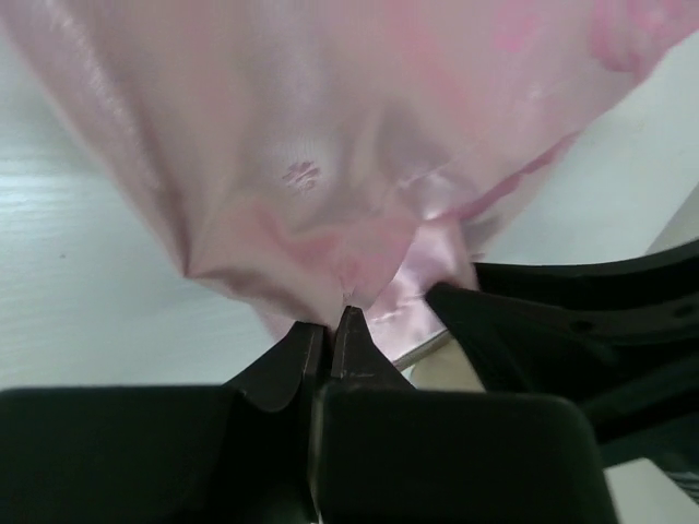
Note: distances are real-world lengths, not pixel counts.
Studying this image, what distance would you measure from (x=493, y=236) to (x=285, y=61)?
0.528 ft

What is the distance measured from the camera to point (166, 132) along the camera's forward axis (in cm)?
13.4

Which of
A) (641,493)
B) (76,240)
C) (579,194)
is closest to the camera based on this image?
(76,240)

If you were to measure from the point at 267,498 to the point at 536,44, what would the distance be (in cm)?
21.5

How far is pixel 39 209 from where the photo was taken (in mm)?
132

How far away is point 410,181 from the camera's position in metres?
0.192

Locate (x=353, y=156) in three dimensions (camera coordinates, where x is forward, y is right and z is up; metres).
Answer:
(0.174, 0.002, 0.044)

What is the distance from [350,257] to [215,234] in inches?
2.25

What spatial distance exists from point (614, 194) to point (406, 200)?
0.909 feet

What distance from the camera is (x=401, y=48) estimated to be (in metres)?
0.159

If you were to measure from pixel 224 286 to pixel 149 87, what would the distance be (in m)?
0.078

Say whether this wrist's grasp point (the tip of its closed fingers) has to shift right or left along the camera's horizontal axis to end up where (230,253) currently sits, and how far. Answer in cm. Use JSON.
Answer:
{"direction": "left", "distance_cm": 3.9}

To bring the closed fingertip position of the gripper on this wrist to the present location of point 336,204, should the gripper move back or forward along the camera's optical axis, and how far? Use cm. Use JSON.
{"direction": "forward", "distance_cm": 3.1}

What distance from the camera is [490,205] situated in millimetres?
229

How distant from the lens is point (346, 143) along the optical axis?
0.557 feet

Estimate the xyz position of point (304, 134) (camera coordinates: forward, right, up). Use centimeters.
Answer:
(16.0, -1.7, 4.9)

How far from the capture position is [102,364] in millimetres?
182

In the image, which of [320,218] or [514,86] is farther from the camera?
[514,86]

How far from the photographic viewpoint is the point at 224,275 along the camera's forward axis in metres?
0.166

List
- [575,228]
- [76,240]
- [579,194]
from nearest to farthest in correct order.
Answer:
1. [76,240]
2. [579,194]
3. [575,228]

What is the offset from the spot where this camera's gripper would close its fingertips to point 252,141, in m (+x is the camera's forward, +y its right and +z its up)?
(0.002, -0.028, 0.061)

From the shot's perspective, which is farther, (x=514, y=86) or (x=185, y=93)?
(x=514, y=86)

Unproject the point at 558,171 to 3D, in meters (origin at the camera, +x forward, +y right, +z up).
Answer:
(0.296, 0.145, 0.065)

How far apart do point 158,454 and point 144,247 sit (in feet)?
0.470

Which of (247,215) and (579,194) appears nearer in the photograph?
(247,215)

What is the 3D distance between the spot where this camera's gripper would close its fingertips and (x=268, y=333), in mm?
91

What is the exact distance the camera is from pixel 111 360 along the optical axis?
0.603 feet
